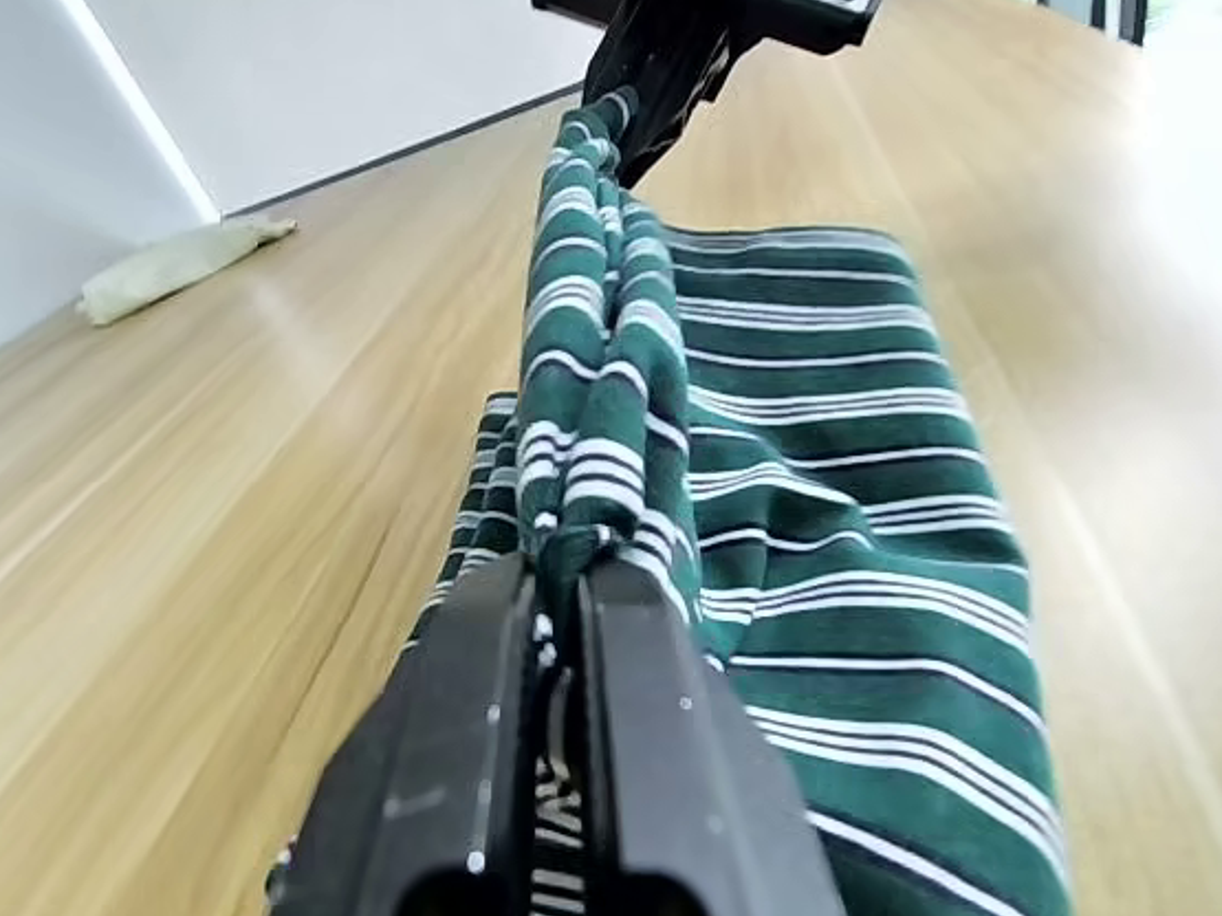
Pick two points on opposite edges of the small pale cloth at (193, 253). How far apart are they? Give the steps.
Physical size ~ 18.9 cm
Edges: (81, 309), (263, 219)
Apparent size = sqrt((263 - 81)**2 + (309 - 219)**2) = 203 px
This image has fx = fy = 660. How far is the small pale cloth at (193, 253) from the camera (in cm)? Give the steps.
Distance from the camera = focal length * physical size / apparent size = 660 * 18.9 / 203 = 61.4 cm
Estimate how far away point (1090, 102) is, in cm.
30.9
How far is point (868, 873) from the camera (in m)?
0.09
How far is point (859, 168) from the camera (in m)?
0.34
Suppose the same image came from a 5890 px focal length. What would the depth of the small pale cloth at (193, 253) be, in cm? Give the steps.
Distance from the camera = focal length * physical size / apparent size = 5890 * 18.9 / 203 = 548.4 cm
